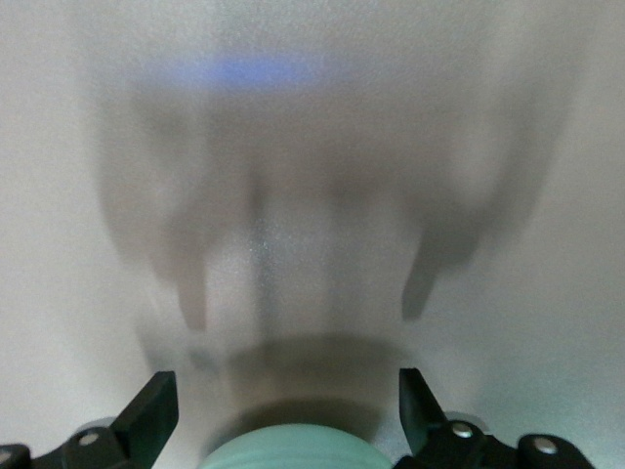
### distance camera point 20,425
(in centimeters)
19.3cm

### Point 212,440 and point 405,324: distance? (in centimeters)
12.4cm

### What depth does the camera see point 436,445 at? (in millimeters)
98mm

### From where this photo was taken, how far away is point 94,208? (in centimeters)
13.6cm

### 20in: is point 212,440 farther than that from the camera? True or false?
false

